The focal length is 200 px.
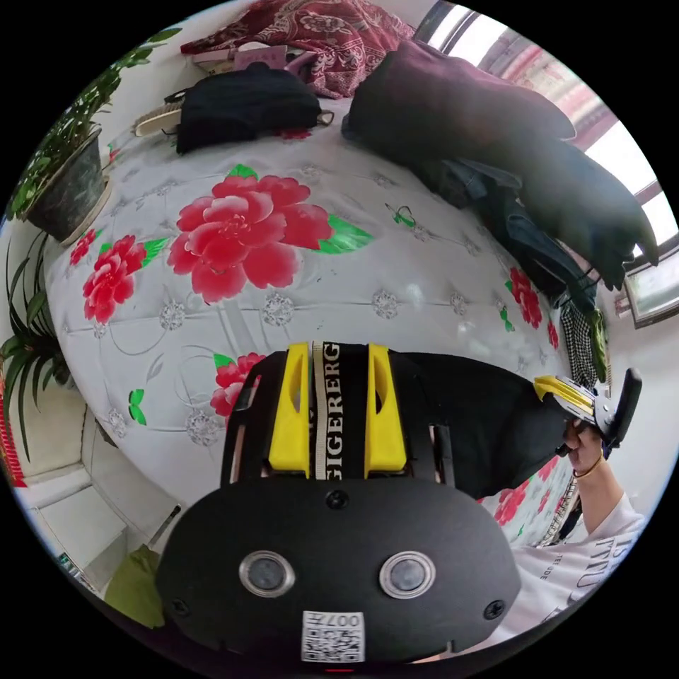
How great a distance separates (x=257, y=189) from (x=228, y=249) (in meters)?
0.10

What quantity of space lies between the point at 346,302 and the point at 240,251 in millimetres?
121

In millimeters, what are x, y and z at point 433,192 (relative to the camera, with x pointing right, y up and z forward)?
(161, 264, 266)

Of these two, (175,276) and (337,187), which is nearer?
(175,276)

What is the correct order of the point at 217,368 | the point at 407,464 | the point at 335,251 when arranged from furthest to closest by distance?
1. the point at 335,251
2. the point at 217,368
3. the point at 407,464

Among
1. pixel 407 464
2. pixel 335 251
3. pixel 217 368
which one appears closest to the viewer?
pixel 407 464

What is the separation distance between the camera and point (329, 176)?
217mm

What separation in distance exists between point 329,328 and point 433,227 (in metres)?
0.22

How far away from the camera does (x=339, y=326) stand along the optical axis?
0.604ft

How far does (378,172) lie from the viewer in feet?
0.80

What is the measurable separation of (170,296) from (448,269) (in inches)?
12.93

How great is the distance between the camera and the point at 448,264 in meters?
0.24

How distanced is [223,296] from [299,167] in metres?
0.21

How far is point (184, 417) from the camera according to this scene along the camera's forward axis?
5.21 inches

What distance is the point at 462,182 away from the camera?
0.23 meters

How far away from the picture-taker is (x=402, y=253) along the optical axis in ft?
0.72

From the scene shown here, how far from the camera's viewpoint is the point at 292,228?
190 millimetres

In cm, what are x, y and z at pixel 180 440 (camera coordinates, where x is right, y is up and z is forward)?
(-14.1, -8.4, 12.6)

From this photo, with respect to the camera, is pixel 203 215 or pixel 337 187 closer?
pixel 203 215

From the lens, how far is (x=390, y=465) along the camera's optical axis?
60 millimetres

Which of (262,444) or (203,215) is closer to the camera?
(262,444)

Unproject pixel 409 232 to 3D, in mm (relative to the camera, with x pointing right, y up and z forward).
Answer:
(89, 146, 229)

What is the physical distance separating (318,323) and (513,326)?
31.9 centimetres
